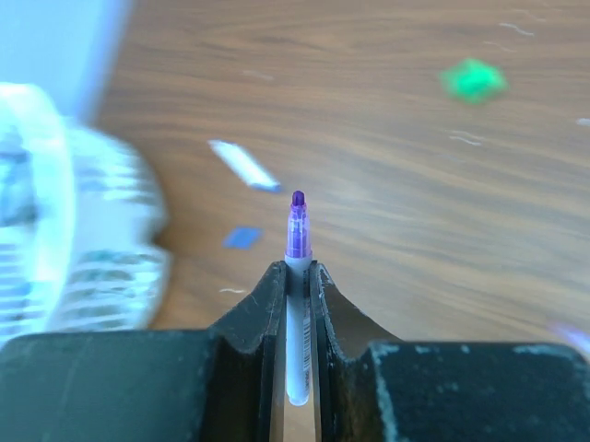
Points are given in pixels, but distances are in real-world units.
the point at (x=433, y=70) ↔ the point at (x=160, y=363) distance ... 15.5 inches
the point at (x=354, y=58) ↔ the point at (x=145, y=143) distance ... 14.4 inches
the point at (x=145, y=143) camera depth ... 23.1 inches
